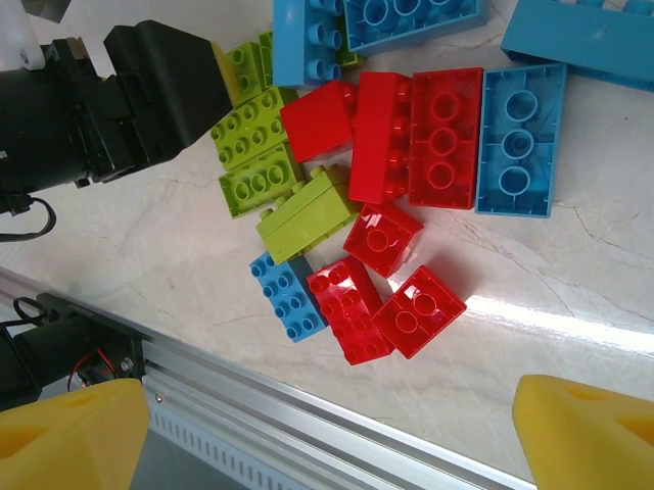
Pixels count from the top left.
**Question:** For this image, determine the depth of the point at (134,334). Report lengths in cm. No need to be exact.
**Answer:** 41cm

**Question:** Check whether the camera can see a rail.
**Answer:** yes

**Question:** Which sits closer to the camera, the blue brick at (288,296) or the point at (15,404), in this frame?
**Answer:** the blue brick at (288,296)

**Question:** Compute the depth of the point at (86,229) in camera coordinates. Report lengths in cm. No need to be exact.
**Answer:** 42cm

